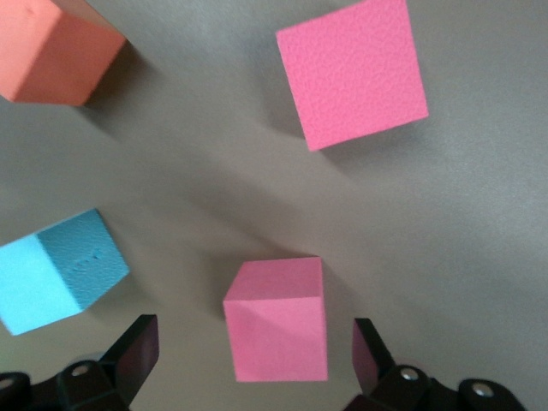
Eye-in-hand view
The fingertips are 9 cm off the table.
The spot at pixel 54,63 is 5 cm above the table.
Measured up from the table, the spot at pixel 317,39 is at 6 cm.
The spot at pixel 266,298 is 6 cm above the table.
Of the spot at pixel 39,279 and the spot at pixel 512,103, the spot at pixel 39,279 is higher.
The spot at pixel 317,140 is 6 cm above the table.
